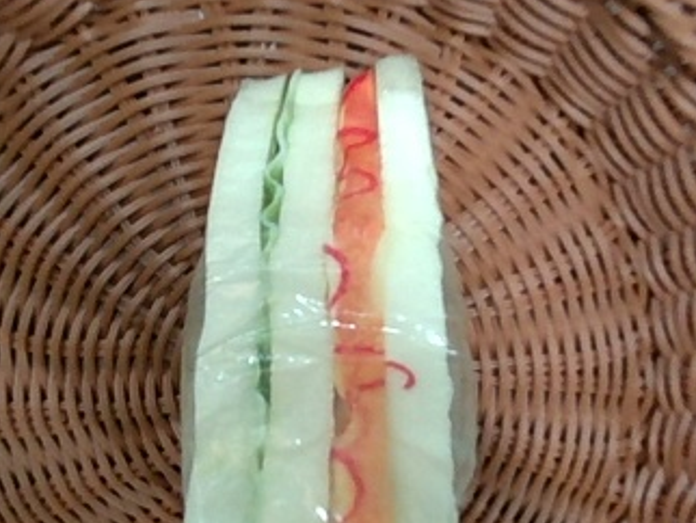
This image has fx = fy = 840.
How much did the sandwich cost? Can't tell from the photo.
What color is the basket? Reddish brown
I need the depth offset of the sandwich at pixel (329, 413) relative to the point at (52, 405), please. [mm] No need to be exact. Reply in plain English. I'd say -96 millimetres.
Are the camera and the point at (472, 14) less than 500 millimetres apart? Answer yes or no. yes
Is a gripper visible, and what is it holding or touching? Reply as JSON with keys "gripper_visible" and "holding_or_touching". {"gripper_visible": false, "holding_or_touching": null}
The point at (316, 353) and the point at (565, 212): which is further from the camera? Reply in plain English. The point at (565, 212) is farther.
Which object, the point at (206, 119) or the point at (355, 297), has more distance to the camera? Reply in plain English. The point at (206, 119).
